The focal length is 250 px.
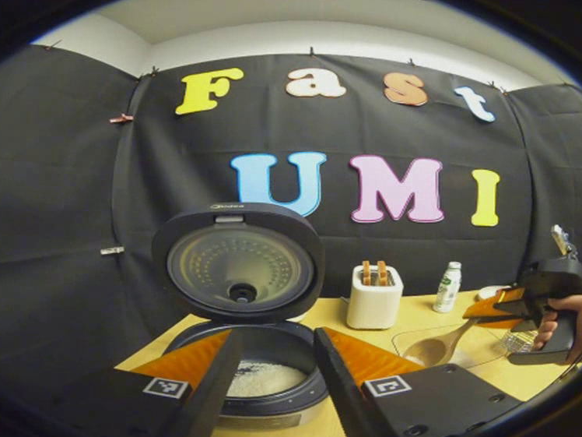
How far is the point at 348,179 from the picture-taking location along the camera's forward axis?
33.19 inches

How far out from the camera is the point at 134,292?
2.852 feet

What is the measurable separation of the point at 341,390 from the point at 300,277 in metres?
0.277

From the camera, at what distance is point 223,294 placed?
363mm

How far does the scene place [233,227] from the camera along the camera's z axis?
28.7 cm

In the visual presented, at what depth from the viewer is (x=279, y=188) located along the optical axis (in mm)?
844

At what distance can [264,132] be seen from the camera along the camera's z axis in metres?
0.830

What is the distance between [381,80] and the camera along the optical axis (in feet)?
2.601

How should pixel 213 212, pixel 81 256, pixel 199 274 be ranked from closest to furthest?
pixel 213 212 → pixel 199 274 → pixel 81 256

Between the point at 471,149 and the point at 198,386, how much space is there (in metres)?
1.043

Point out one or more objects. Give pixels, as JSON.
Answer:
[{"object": "open rice cooker", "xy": [264, 385]}]

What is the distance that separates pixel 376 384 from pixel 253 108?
3.078 feet

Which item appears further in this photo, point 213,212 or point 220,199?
point 220,199

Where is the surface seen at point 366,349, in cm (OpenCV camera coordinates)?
(4.0, 7.4, 10.5)

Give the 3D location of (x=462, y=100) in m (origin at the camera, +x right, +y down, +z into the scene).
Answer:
(0.687, -0.542, 0.702)

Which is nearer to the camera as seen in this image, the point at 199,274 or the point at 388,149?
the point at 199,274

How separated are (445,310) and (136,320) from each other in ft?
4.043

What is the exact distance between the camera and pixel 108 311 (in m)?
0.762
